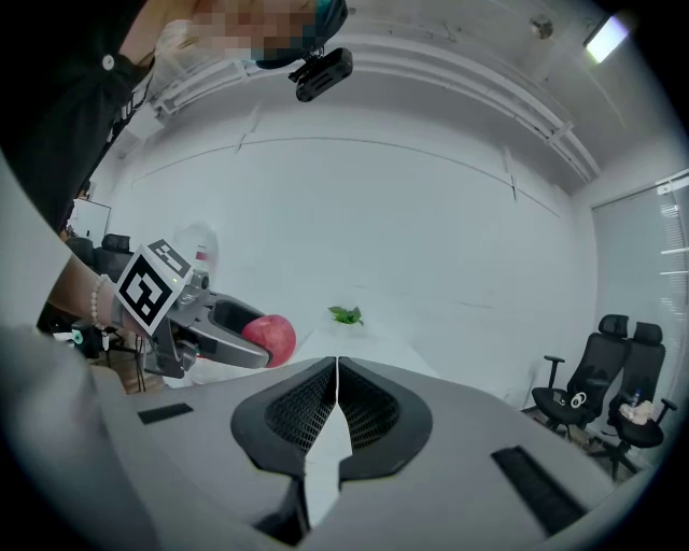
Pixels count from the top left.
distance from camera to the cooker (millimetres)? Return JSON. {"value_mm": null}
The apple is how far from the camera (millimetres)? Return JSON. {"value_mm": 181}
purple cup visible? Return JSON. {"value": false}
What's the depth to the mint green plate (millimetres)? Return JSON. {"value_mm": null}
